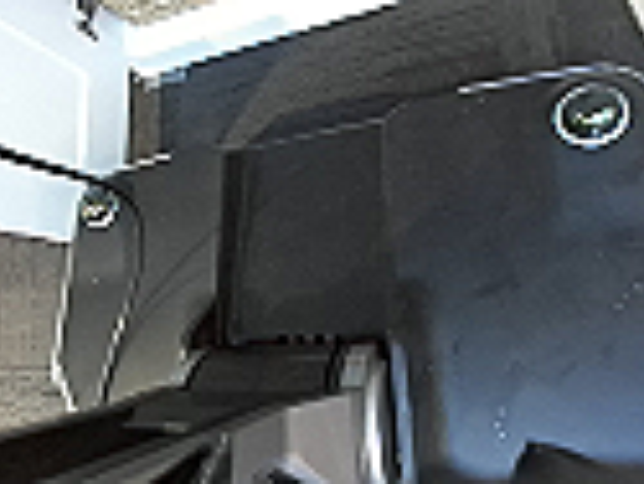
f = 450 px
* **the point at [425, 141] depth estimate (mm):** 442
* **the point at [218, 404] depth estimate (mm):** 278
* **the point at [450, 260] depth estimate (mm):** 403
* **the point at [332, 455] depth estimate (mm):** 270
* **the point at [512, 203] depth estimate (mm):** 399
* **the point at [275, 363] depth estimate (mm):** 352
